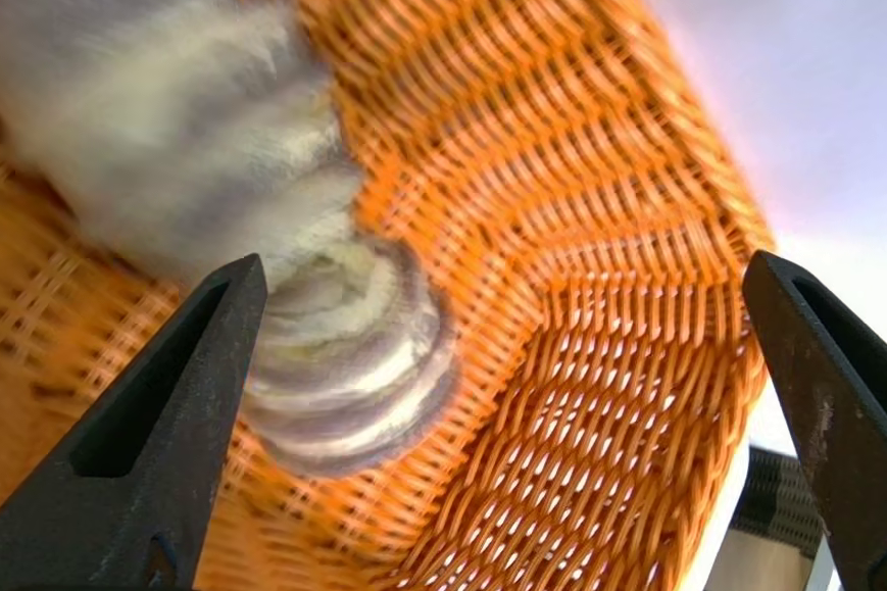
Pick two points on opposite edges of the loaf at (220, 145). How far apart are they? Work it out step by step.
Real size ≈ 6.7 cm
Edges: (102, 247), (319, 60)
Size in the image = sqrt((319 - 102)^2 + (247 - 60)^2) = 286 px
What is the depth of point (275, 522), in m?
0.20
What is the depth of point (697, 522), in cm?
20.2
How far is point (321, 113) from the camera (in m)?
0.15
